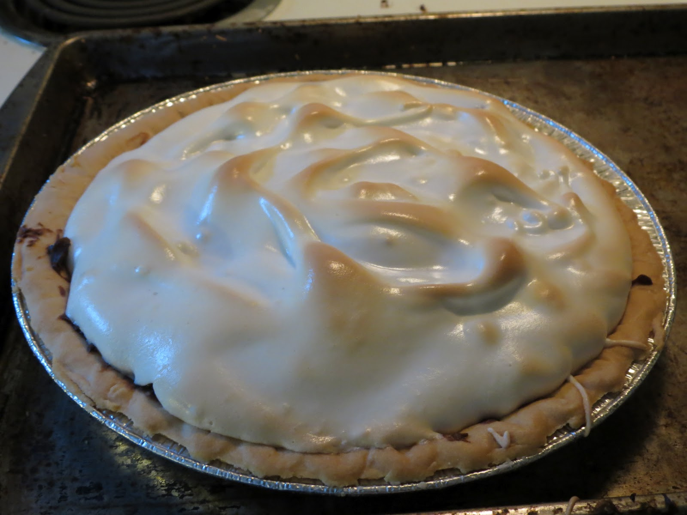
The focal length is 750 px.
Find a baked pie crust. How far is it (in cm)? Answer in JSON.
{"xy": [281, 459], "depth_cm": 24.0}
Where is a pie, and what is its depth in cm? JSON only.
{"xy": [340, 280], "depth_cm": 25.3}
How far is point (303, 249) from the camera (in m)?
0.261
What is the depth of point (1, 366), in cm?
30.8
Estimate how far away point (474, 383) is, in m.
0.247
